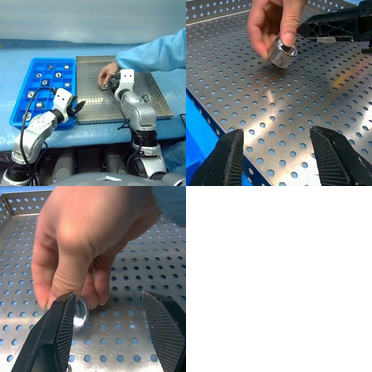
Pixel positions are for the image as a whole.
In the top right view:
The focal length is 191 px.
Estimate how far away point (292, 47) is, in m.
0.246
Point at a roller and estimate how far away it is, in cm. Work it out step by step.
Pixel: (281, 52)
Edge pixels: (271, 48), (292, 59)
Apparent span = √((292 - 271)² + (59 - 48)²) = 24 px
Physical span ≈ 3.2 cm
Distance from the camera = focal length · physical span / apparent span = 191 · 3.2 / 24 = 25.5 cm
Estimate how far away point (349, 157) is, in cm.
7.1
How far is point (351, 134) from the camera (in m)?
0.221
